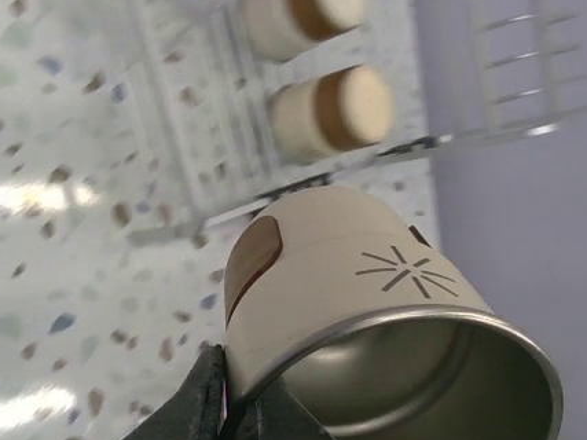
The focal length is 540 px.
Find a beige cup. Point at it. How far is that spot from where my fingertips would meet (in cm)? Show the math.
Where the fingertips would meet: pixel (242, 353), depth ≈ 14.8 cm
Beige cup: pixel (384, 341), depth ≈ 17.0 cm
Forward = object depth - fingertip depth = 17.0 - 14.8 = 2.2 cm
Right of the fingertips ≈ 4.4 cm
Down from the fingertips ≈ 0.0 cm
Straight-line distance = √(forward² + right² + down²) = √(2.2² + 4.4² + 0.0²) = 4.9 cm
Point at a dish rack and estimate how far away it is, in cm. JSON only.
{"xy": [488, 73], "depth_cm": 73.8}
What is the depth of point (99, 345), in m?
0.414
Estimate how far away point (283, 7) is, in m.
0.433
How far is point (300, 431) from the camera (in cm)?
8.8
